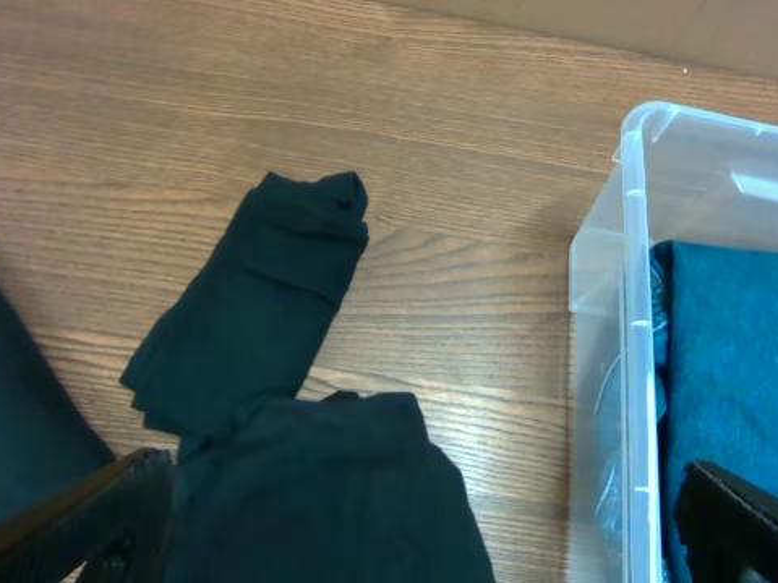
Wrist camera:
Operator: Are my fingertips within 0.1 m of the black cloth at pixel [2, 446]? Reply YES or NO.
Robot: NO
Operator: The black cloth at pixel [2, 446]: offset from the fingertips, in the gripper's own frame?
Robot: 0.227 m left, then 0.126 m down, then 0.144 m forward
